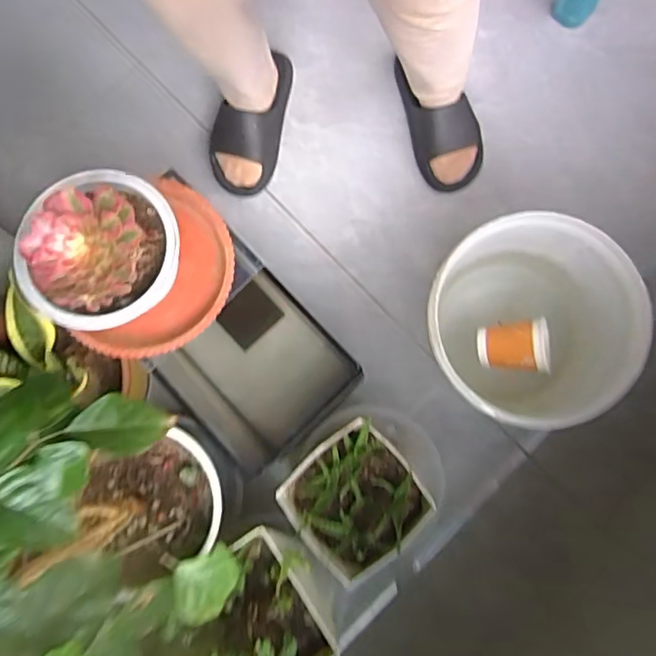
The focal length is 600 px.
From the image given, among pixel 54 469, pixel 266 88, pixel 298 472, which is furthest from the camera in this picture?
pixel 266 88

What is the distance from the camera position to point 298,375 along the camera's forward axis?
0.966 m

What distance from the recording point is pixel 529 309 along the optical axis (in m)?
0.893

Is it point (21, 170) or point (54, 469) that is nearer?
point (54, 469)

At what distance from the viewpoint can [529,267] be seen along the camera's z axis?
911mm

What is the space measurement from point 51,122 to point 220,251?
0.581 metres

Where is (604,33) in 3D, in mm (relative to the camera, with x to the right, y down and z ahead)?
(506, -541, 1019)

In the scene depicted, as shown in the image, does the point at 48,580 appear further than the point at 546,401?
No

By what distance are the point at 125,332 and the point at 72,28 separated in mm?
712

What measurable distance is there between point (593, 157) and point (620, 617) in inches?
28.11

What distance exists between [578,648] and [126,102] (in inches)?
46.24

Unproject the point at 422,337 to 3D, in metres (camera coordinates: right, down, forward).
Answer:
(0.153, 0.011, 0.947)

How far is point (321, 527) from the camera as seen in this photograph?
0.777 m

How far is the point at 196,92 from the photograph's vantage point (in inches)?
41.59

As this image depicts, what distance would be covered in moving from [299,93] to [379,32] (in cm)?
19.0

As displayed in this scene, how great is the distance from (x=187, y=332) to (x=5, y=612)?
456mm

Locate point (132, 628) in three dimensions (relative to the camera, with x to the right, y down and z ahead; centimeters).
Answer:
(-12.1, 18.6, 40.2)

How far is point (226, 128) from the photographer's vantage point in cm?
100.6

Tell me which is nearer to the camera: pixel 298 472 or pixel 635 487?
pixel 298 472

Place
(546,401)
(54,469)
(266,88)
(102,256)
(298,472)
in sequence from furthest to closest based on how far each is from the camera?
(266,88)
(546,401)
(298,472)
(102,256)
(54,469)

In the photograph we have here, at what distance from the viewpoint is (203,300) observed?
2.586 feet

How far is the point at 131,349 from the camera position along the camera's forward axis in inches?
30.70

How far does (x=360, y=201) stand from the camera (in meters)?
1.018
